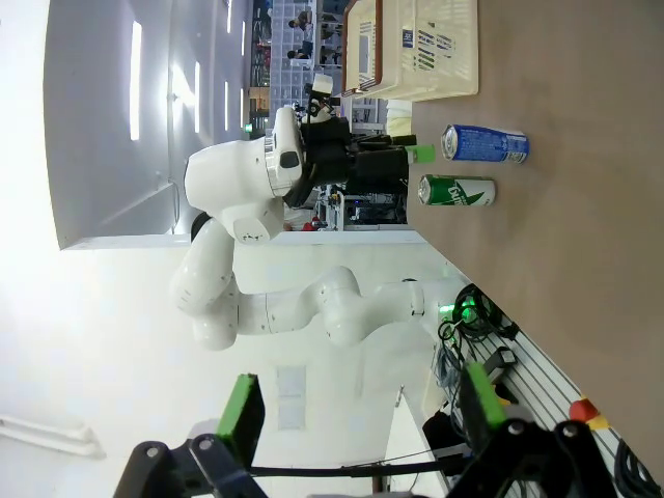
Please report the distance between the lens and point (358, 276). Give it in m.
about 1.90 m
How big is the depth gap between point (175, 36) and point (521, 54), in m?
about 2.83 m
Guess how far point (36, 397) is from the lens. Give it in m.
about 1.94 m
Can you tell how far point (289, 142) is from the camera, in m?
about 0.44 m
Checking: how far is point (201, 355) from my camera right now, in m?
about 1.97 m
